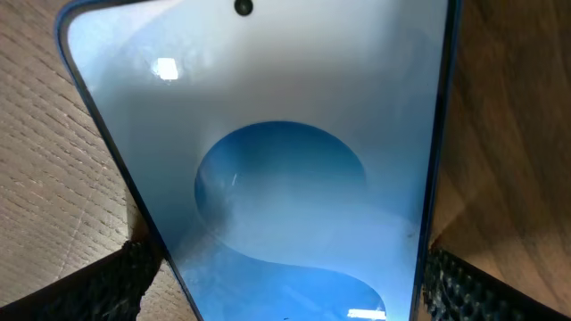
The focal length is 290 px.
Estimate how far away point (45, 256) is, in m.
0.095
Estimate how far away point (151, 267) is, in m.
0.093
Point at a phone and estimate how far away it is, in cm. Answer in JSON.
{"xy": [264, 101], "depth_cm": 6.3}
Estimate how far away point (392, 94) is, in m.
0.062
